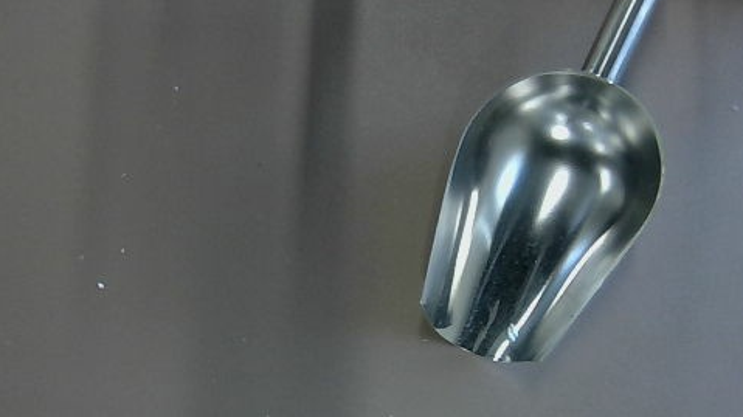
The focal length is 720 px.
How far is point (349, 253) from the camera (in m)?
0.394
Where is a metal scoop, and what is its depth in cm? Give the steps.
Position in the image: (545, 222)
Edges: (502, 88), (657, 195)
Size in the image = √((657 − 502)² + (195 − 88)²) = 188 px
Real size ≈ 9.0 cm
Distance from the camera = focal length × real size / size in the image = 720 × 9.0 / 188 = 34.5 cm
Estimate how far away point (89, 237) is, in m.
0.407
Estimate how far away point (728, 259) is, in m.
0.377
